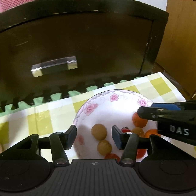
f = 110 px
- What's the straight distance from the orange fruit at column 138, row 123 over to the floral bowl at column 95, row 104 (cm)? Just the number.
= 9.3
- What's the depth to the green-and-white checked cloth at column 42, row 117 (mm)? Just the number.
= 223
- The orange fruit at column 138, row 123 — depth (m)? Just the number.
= 0.200
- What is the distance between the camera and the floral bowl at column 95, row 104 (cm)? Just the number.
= 22.7
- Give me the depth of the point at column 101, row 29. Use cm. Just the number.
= 18.9
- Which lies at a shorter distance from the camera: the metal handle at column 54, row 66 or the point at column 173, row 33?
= metal handle at column 54, row 66
